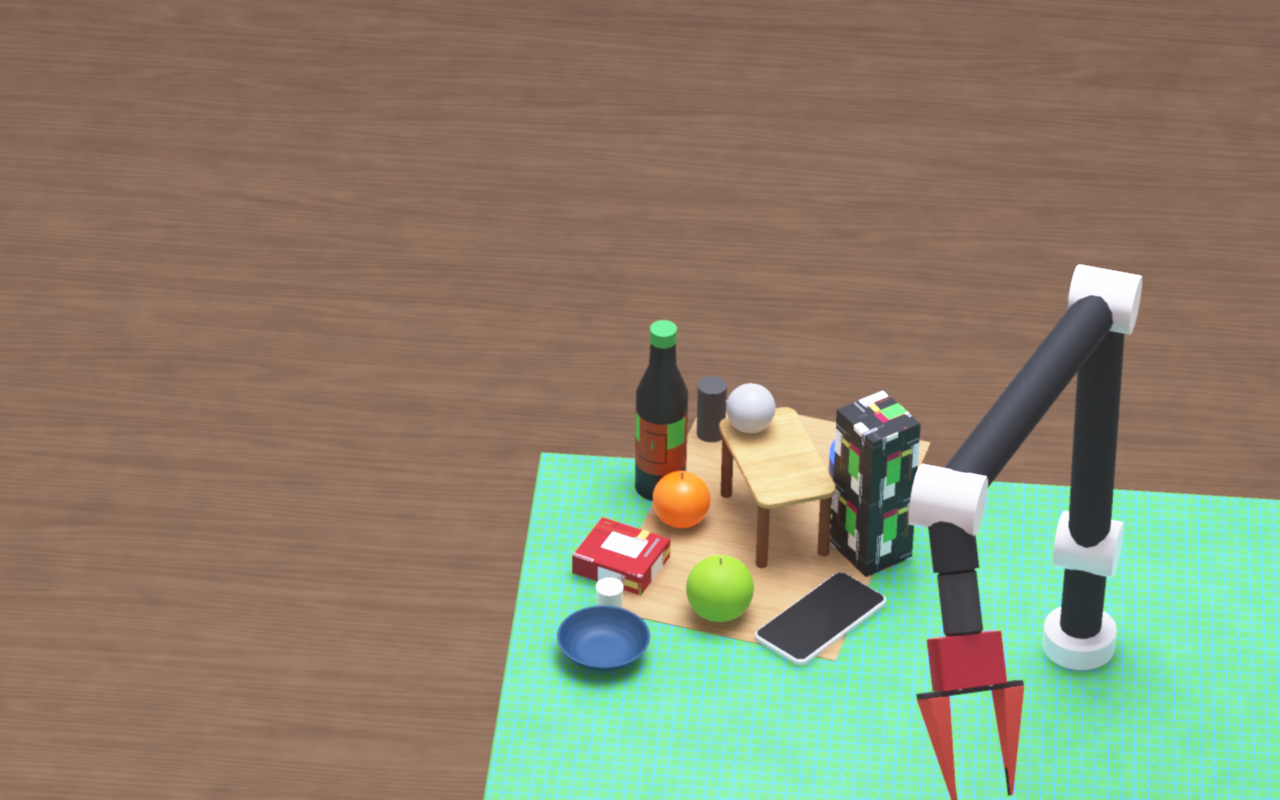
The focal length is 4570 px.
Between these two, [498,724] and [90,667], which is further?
[90,667]

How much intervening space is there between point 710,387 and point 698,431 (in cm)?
6.5

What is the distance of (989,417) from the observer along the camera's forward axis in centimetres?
460.9

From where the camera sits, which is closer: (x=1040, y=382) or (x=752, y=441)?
(x=1040, y=382)

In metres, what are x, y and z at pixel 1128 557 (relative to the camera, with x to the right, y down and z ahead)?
(0.560, 0.180, 5.236)

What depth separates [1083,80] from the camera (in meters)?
7.640

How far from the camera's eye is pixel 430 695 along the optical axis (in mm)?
6421

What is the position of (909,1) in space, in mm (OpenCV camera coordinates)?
(461, -682, 7821)

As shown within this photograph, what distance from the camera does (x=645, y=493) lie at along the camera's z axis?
17.391 feet

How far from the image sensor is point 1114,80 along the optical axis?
764.1 centimetres

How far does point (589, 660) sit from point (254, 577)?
1.616 meters

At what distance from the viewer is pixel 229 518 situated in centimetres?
671.9

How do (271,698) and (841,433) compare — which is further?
(271,698)

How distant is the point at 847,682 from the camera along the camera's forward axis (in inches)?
199.31

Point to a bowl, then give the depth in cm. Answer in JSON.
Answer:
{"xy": [603, 637], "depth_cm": 511.0}

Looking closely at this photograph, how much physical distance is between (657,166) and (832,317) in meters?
0.484

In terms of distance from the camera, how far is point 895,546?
519.9cm

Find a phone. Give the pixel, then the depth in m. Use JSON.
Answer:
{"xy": [820, 618], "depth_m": 5.131}

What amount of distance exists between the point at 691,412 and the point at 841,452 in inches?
70.34
